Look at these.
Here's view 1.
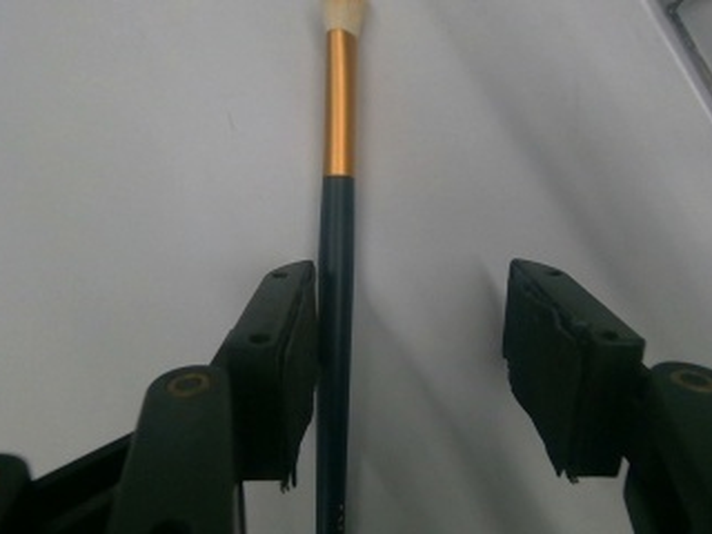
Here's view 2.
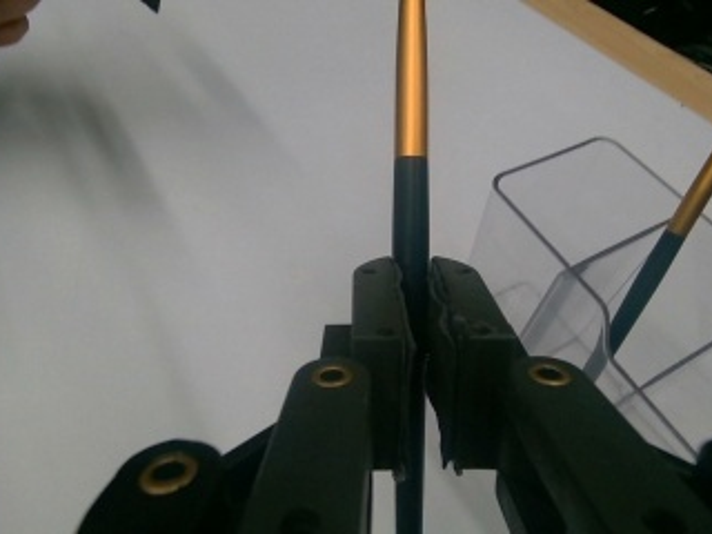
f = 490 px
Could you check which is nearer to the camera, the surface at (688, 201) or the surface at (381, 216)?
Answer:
the surface at (688, 201)
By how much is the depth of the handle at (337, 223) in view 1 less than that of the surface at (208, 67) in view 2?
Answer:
27.9 centimetres
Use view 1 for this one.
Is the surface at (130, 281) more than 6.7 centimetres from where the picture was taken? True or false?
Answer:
true
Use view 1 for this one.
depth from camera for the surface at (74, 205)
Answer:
roughly 12.1 centimetres
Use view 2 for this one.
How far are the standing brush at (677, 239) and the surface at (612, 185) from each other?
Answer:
roughly 3.8 centimetres
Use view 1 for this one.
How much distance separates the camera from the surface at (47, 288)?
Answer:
roughly 11.9 centimetres
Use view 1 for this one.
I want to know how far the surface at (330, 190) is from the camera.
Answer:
roughly 11.1 centimetres
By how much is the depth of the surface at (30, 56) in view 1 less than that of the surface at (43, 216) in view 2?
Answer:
16.9 centimetres
